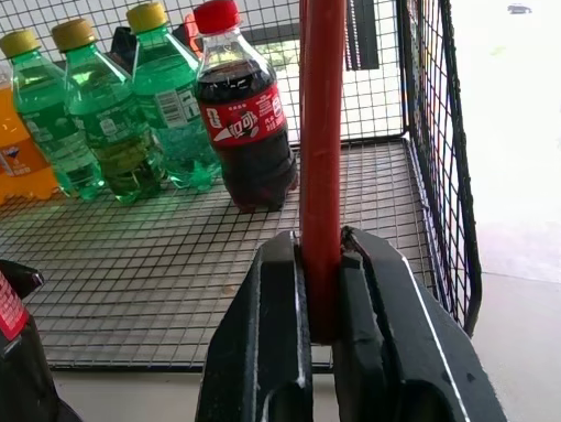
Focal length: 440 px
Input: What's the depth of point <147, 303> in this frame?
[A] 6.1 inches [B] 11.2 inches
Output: [B] 11.2 inches
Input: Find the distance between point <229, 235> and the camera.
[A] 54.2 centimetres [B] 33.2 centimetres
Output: [B] 33.2 centimetres
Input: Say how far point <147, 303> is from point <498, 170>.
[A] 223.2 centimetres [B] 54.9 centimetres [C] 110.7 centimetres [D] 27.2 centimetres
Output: [D] 27.2 centimetres
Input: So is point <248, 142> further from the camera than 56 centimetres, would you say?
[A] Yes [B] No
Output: [B] No
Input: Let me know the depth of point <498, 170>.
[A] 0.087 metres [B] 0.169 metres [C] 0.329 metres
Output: [C] 0.329 metres
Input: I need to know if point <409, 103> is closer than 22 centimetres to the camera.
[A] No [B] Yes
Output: [A] No
